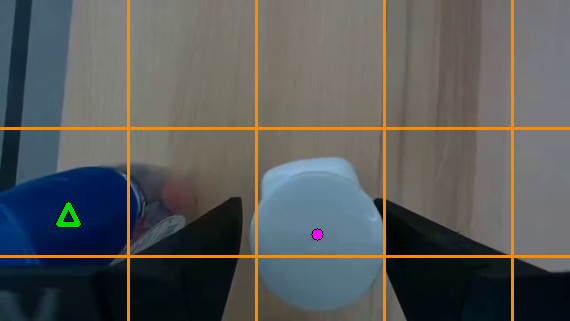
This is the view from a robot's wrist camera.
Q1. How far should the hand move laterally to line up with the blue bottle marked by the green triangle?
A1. 7.7 cm to the left.

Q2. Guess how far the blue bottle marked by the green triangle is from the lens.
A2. 8.7 cm.

